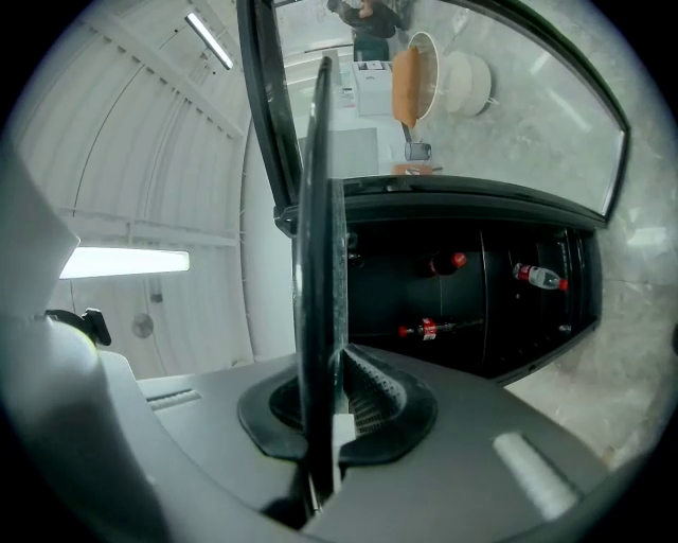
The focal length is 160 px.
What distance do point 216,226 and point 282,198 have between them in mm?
2398

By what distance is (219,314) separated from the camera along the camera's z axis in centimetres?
190.1

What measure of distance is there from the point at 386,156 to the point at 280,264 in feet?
6.235

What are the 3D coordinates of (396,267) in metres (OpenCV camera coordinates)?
(0.165, -0.010, 0.463)

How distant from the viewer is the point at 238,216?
2.073 m

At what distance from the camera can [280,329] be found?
2267 mm

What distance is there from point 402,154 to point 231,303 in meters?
3.024

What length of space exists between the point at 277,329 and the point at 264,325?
0.752ft

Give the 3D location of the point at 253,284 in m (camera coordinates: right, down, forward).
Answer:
(-1.332, 0.208, 2.258)

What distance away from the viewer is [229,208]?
2.019 meters

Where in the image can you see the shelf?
(413, 292)

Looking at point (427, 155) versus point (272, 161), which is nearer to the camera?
point (272, 161)

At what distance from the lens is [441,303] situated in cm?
43.8

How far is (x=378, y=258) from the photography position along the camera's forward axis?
0.470 metres

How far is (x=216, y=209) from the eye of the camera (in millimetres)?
1827

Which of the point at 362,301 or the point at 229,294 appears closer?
the point at 362,301

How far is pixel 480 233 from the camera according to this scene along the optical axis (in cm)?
25.5

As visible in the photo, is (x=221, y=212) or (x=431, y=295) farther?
(x=221, y=212)
